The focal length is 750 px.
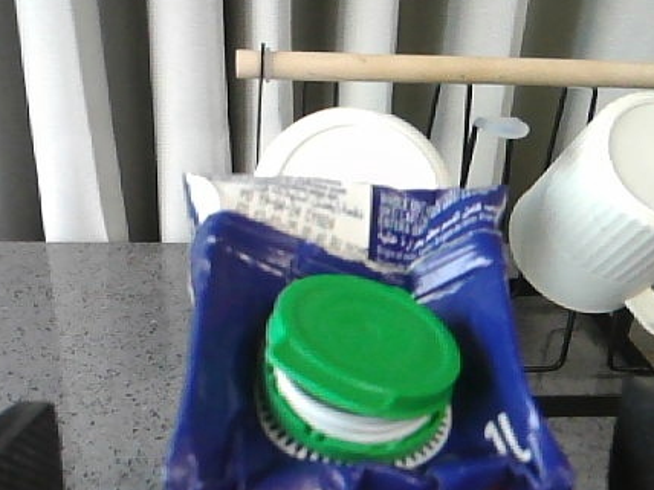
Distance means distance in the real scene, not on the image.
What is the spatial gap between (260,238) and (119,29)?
1.401ft

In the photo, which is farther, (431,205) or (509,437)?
(431,205)

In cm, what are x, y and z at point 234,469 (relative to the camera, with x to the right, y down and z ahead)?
(-1.3, 3.1, 10.5)

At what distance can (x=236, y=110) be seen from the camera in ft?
1.695

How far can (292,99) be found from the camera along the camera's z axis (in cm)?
49.1

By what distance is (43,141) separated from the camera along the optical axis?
20.73 inches

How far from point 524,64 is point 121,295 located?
0.954 ft

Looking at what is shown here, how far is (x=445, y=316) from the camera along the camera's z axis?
0.130 meters

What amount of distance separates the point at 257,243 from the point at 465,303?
0.038 m

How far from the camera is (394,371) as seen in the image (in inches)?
4.25

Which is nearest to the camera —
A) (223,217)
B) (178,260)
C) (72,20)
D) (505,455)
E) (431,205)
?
(505,455)

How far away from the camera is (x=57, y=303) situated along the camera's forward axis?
1.584 ft

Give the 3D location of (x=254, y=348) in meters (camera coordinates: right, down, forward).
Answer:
(-0.011, 0.016, 0.118)

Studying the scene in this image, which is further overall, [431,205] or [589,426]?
[589,426]

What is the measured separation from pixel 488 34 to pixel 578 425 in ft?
0.844

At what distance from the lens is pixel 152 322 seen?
0.466 m

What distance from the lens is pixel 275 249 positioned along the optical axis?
0.432 feet

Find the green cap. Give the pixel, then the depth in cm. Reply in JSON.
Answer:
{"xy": [359, 350], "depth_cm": 11.1}
